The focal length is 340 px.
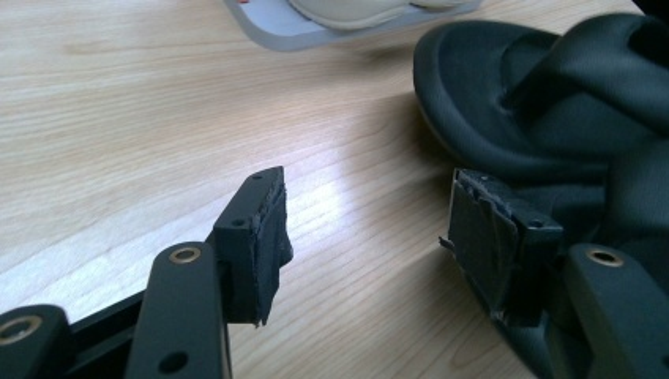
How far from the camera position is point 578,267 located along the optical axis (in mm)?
65

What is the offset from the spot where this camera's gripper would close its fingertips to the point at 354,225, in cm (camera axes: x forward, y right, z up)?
(6.5, 0.0, -1.2)

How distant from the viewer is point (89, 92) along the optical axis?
162mm

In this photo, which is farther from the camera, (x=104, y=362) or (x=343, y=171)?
(x=343, y=171)

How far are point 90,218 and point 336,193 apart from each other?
111 mm

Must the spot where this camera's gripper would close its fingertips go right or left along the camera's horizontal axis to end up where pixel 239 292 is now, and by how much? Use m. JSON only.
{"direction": "left", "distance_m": 0.031}

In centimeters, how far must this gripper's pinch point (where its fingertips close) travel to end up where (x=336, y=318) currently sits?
6.7

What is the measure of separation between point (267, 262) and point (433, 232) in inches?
5.16

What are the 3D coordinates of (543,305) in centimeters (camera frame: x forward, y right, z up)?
(7.5, 4.7, -2.6)

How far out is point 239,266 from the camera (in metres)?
0.07

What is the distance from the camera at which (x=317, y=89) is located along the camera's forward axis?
0.21 meters

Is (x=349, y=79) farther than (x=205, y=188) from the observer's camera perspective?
Yes

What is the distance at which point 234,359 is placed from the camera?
13.3cm

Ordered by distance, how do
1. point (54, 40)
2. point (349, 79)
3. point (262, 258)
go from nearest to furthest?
1. point (262, 258)
2. point (54, 40)
3. point (349, 79)

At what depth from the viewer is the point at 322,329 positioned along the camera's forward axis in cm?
14.9

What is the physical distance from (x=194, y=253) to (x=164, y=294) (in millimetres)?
13

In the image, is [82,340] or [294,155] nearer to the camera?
[82,340]

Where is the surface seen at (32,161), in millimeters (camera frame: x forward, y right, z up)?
(141, -125, 11)

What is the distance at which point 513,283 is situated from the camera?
0.250 feet

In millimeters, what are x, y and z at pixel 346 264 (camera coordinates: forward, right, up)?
(166, 7, -37)

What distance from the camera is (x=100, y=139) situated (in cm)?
15.4

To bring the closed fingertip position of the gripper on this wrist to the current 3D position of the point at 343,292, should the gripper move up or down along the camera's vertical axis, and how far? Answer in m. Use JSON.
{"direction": "down", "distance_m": 0.042}

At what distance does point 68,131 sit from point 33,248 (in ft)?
0.17

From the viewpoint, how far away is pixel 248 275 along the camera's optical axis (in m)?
0.07

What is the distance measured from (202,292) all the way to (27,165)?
0.13 m

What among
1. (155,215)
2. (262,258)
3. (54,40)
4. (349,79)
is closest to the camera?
(262,258)
